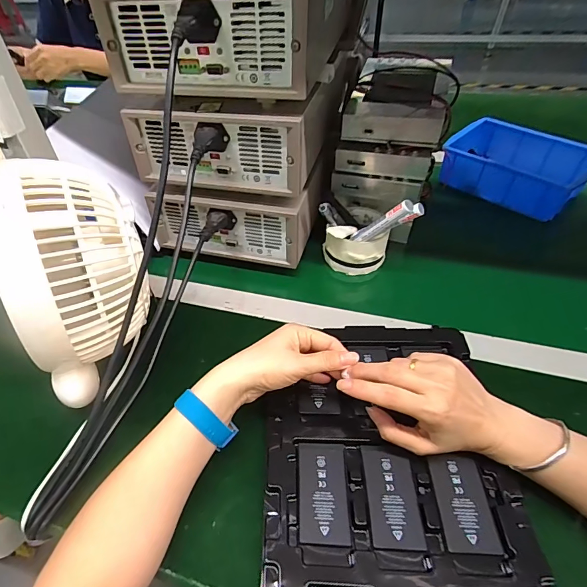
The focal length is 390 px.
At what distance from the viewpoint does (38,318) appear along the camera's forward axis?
0.31 metres

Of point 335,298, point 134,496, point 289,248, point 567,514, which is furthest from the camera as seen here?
point 335,298

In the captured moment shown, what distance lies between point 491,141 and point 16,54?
1021 mm

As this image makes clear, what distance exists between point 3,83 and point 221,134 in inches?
8.44

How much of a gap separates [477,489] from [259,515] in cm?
19.2

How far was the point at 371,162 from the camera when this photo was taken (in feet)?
2.04

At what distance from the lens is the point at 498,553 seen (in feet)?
1.03

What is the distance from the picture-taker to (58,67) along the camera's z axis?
0.93 m

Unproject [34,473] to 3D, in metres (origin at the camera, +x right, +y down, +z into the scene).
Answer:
(-0.254, 0.177, 0.342)

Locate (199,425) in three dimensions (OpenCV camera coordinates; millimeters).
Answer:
(-81, 113, 317)

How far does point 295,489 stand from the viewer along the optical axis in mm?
339

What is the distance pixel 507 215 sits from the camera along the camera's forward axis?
0.65 m

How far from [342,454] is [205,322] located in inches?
9.43

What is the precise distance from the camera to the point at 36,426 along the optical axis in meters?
0.38

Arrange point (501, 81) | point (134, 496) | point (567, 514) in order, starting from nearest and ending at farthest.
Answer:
point (134, 496) < point (567, 514) < point (501, 81)

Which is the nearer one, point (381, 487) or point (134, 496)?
point (134, 496)

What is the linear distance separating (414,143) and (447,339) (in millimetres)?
245

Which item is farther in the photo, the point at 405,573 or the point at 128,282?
the point at 128,282

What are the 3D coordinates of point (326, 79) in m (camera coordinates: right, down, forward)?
(0.033, -0.236, 0.469)

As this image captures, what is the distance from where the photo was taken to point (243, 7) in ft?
1.19

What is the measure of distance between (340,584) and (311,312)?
11.64 inches

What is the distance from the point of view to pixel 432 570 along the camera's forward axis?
30.5 cm

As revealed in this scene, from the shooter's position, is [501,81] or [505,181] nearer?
[505,181]
